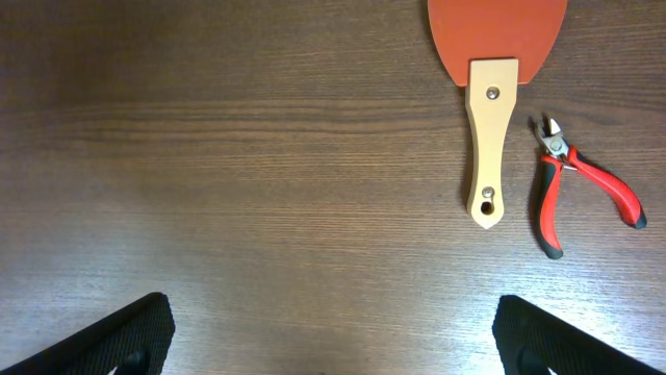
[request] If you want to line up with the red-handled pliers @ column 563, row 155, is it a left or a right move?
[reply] Right, that's it.
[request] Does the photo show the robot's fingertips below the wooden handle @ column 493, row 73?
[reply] Yes.
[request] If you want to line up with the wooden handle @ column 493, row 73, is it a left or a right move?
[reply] Right, that's it.
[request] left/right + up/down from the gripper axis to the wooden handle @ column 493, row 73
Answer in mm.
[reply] It's 123 millimeters right and 43 millimeters up in the gripper's frame.
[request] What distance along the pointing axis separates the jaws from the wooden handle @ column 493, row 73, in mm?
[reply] 196 millimeters more.
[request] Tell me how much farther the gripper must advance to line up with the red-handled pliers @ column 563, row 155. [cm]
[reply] 17.8 centimeters along the approach axis.
